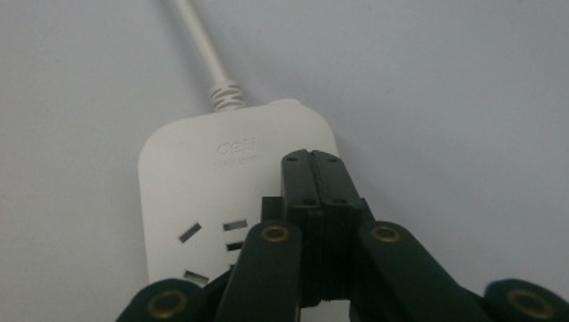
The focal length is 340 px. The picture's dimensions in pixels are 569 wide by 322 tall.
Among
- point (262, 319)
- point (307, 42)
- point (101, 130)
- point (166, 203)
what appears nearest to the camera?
point (262, 319)

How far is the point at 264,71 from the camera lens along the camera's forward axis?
0.156m

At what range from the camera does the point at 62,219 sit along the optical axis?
130 millimetres

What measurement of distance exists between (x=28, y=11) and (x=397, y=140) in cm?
18.3

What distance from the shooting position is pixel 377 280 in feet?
0.205

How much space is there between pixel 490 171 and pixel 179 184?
0.135 metres

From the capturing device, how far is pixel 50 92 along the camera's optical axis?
0.144 meters

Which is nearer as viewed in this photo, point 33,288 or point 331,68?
point 33,288

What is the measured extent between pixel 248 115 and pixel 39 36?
0.380ft

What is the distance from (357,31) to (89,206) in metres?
0.146

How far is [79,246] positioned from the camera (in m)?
0.128

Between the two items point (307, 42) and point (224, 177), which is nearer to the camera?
point (224, 177)

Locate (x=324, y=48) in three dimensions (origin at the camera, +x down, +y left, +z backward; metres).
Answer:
(-0.054, -0.019, -0.164)

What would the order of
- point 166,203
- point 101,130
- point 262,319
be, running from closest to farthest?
point 262,319 → point 166,203 → point 101,130

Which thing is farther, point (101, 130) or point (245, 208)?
point (101, 130)

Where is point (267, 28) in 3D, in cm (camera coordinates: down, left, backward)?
(-6.4, 0.8, -16.3)

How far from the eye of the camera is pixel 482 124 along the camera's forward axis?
16.1 cm

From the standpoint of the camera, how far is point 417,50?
0.169 meters

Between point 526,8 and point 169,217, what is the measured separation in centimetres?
20.8

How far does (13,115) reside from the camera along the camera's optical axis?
0.140 m

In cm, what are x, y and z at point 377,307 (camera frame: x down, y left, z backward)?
(2.8, -1.7, -6.4)

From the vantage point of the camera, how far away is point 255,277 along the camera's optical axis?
2.33 inches
